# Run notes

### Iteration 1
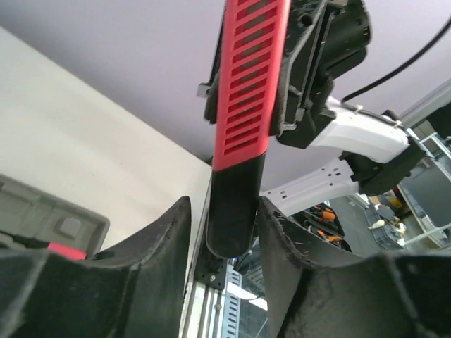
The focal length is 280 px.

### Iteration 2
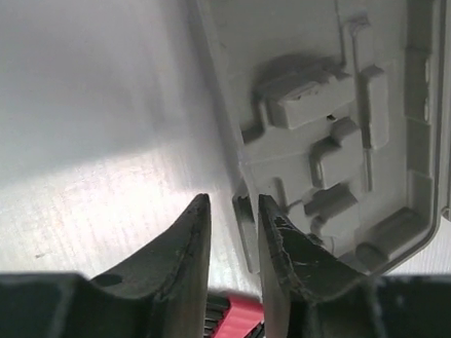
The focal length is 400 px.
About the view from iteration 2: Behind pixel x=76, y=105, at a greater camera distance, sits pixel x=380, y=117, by 5 cm.
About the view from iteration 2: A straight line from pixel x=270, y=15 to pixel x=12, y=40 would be 9 cm long.
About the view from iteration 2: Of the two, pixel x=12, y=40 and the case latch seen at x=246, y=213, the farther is the case latch seen at x=246, y=213.
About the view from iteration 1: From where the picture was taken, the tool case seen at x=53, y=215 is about 43 cm away.
